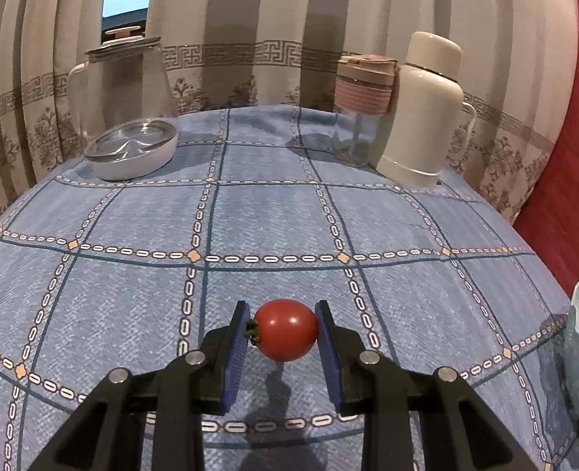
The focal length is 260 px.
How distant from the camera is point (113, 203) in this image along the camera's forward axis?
0.244 m

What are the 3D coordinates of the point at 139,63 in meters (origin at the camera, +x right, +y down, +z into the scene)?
(-0.188, -0.220, 0.238)

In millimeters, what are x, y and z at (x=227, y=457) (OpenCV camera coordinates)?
(-31, 115, 96)

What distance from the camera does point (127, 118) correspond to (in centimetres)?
31.6

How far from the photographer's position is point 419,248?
0.245m

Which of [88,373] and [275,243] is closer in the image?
[88,373]

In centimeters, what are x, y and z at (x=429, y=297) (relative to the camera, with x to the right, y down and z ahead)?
(12.2, 5.3, 19.8)

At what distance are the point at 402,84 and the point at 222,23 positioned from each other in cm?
35.9

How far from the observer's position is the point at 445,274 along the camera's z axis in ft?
0.726

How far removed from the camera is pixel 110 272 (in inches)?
6.85

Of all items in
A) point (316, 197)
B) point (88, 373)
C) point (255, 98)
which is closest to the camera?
point (88, 373)

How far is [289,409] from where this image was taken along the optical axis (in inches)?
4.86

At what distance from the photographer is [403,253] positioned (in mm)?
238

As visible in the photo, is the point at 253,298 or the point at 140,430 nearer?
the point at 140,430

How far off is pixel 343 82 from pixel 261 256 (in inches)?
10.75

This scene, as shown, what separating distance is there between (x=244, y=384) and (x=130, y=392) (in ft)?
0.279

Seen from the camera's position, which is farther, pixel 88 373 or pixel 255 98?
pixel 255 98

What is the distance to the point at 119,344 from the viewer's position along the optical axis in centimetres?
13.3

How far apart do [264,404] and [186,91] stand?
1.749ft

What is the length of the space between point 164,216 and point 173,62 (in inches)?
13.93

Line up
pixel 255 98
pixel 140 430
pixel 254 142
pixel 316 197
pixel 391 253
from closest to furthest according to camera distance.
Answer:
pixel 140 430 → pixel 391 253 → pixel 316 197 → pixel 254 142 → pixel 255 98

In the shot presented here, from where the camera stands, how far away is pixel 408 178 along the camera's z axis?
0.369 metres

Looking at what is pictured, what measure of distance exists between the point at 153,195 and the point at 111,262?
0.351 feet
